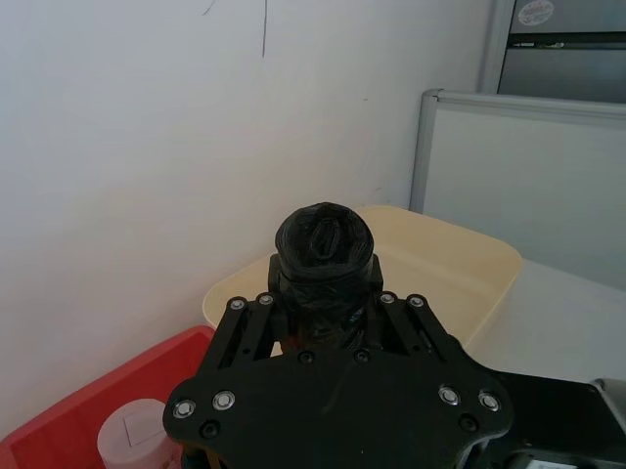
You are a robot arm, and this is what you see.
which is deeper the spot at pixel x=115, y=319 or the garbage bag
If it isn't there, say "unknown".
the spot at pixel x=115, y=319

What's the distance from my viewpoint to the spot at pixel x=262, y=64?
43.2 cm

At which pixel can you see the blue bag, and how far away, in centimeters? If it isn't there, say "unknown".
unknown

